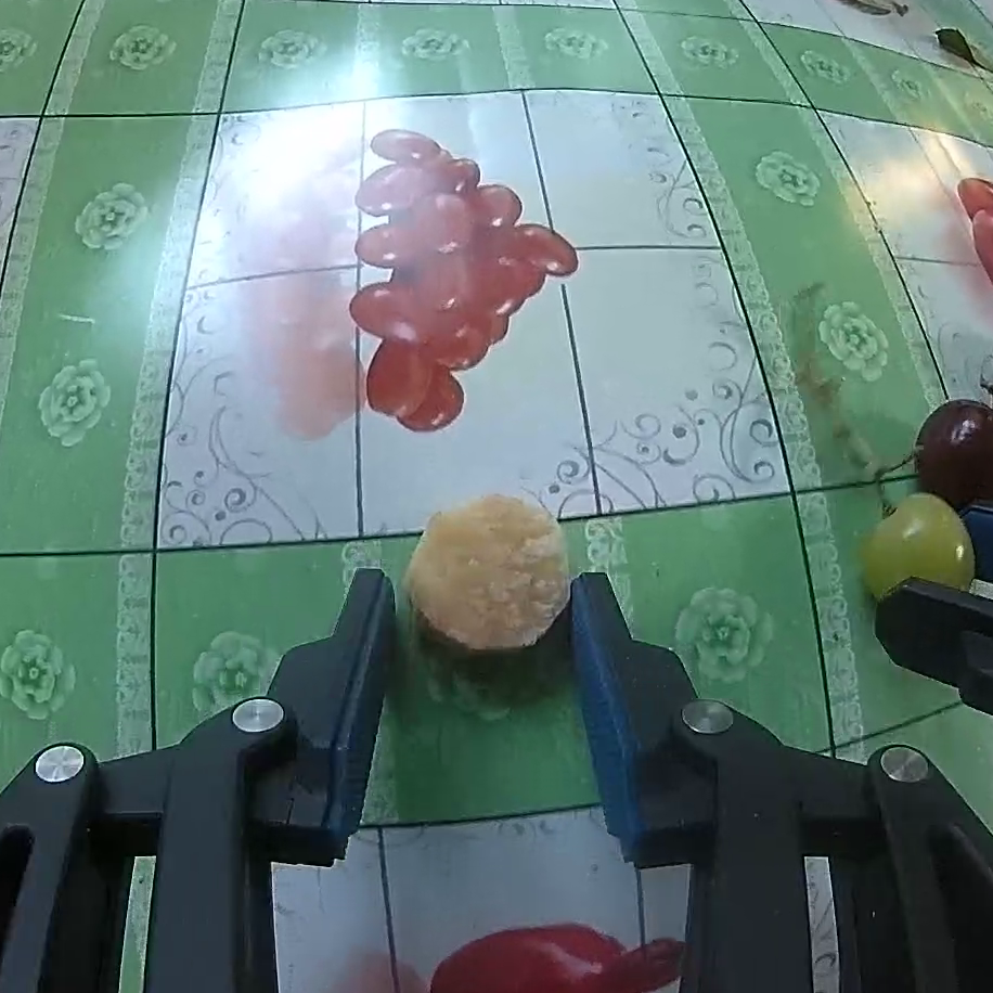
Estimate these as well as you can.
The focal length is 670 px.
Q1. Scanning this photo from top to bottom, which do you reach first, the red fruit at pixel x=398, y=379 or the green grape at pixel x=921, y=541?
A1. The red fruit.

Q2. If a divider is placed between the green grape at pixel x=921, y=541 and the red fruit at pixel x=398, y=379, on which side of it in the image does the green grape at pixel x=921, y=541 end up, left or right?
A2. Right.

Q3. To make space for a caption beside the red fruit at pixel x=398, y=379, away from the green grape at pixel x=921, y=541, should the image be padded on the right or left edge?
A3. Left.

